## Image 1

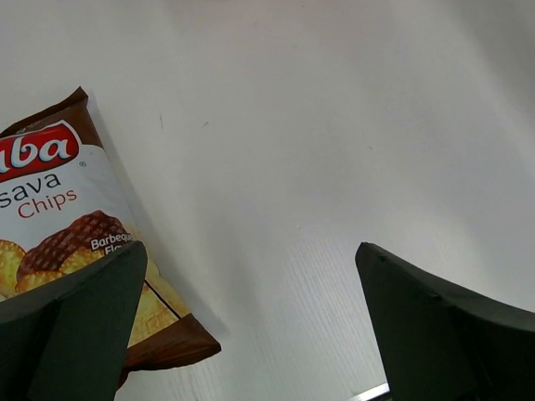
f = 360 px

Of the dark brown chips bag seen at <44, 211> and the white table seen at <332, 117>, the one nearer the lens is the dark brown chips bag.
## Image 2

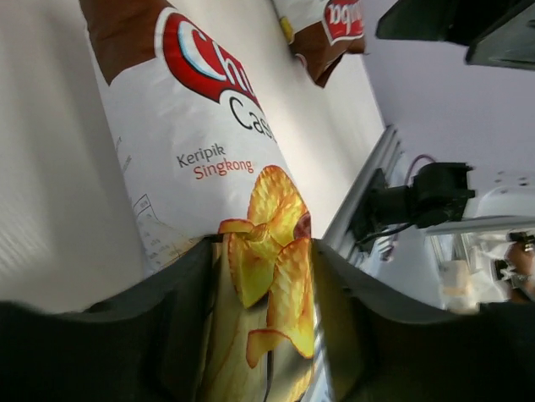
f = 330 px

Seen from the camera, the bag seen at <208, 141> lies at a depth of 0.140 meters.
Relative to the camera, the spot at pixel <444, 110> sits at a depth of 0.723 meters.
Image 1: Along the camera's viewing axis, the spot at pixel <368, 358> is 0.335 meters out.
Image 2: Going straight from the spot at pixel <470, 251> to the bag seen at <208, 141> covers 1.560 meters.
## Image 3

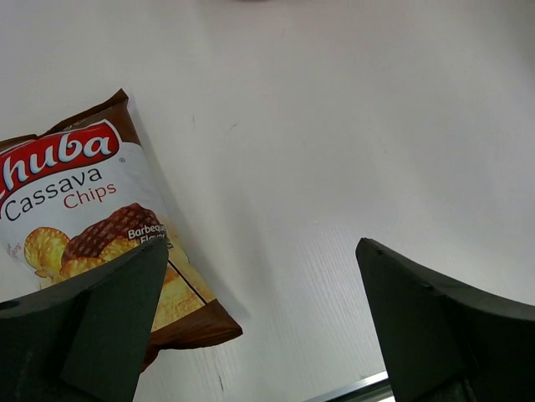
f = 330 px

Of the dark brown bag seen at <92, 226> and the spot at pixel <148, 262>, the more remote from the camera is the dark brown bag seen at <92, 226>.
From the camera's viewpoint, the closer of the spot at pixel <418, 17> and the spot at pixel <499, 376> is the spot at pixel <499, 376>.
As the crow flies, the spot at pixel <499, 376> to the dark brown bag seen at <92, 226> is 0.279 meters.
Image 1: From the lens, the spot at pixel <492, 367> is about 0.068 meters away.
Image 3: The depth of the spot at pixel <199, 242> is 0.345 meters.
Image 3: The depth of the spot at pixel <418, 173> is 0.360 meters.
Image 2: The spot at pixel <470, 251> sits 1.393 meters from the camera.
